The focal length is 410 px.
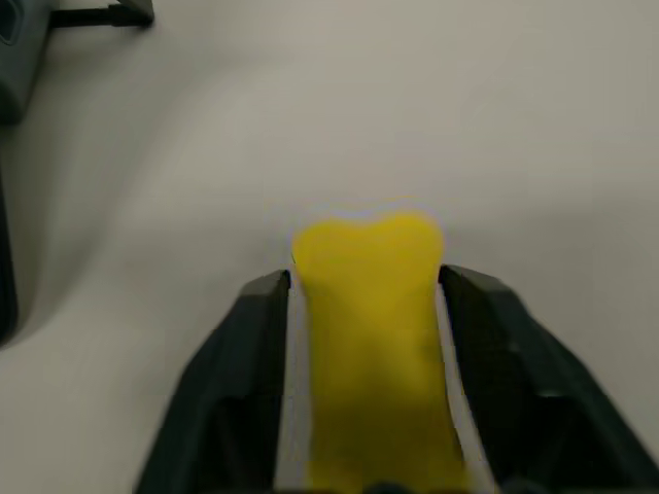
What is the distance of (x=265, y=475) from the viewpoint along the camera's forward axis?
0.07m

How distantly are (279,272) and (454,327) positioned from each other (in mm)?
43

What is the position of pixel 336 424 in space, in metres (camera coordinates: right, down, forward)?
(0.002, 0.037, 0.083)

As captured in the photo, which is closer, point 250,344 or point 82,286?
point 250,344

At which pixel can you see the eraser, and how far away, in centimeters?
[366, 341], 9.2 centimeters

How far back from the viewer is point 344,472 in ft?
0.26

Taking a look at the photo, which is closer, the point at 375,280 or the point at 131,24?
the point at 375,280

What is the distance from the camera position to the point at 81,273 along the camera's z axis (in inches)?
4.83

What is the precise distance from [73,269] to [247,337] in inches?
3.28

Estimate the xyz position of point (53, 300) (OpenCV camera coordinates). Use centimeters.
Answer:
(-8.0, 1.6, 11.9)

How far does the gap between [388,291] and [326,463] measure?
0.131ft

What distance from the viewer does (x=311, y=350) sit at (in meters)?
0.09

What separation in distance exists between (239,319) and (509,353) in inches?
1.86

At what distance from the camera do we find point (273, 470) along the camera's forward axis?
7.3 centimetres

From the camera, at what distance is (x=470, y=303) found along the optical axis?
0.09 m

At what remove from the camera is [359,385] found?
87mm

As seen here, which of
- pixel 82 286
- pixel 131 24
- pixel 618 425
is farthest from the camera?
pixel 131 24

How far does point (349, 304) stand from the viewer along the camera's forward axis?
96 mm
